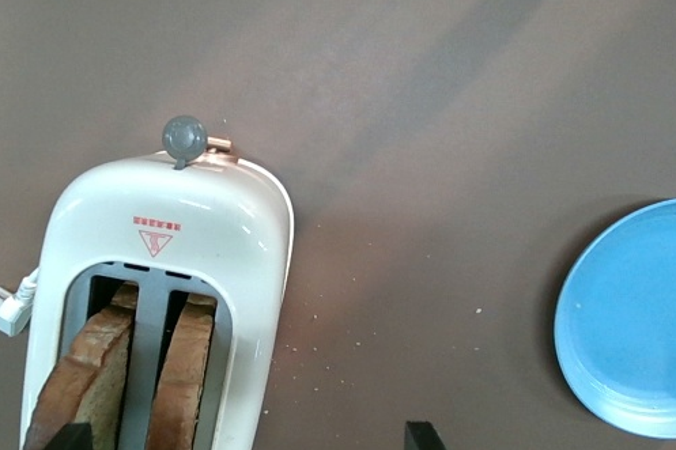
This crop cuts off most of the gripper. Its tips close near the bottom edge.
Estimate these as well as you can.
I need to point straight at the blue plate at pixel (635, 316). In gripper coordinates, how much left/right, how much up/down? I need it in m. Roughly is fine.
You'd move 0.30m right and 0.03m down.
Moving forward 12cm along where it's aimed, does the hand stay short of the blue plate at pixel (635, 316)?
Yes
